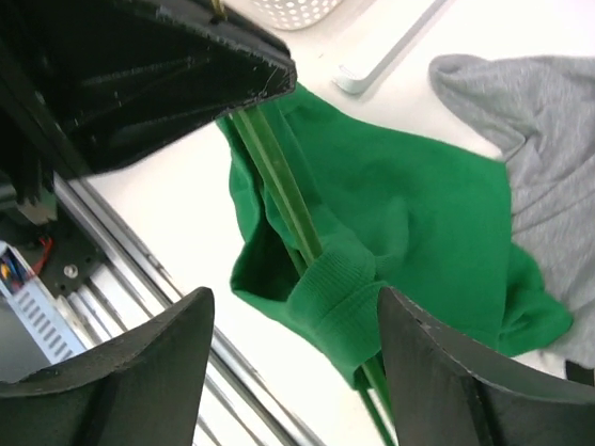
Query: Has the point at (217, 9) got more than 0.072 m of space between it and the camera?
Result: Yes.
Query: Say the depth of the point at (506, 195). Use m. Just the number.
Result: 0.317
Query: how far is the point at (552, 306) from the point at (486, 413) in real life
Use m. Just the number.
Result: 0.303
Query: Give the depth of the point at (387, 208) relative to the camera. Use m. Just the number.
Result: 0.350
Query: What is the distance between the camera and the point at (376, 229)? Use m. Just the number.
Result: 0.338
